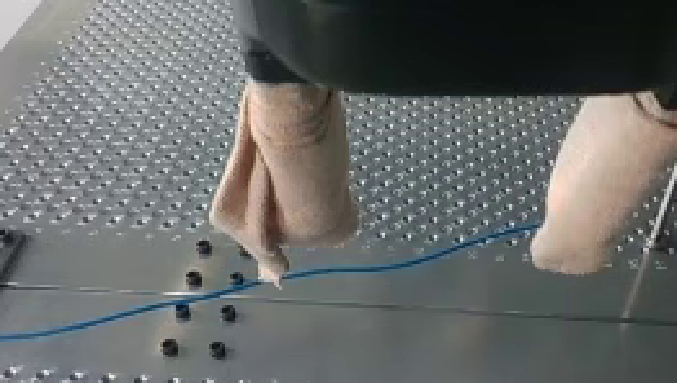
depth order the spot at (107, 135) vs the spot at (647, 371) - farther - The spot at (107, 135)
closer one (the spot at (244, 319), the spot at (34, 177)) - The spot at (244, 319)
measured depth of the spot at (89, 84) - 29in
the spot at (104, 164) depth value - 26in
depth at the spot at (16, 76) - 30in
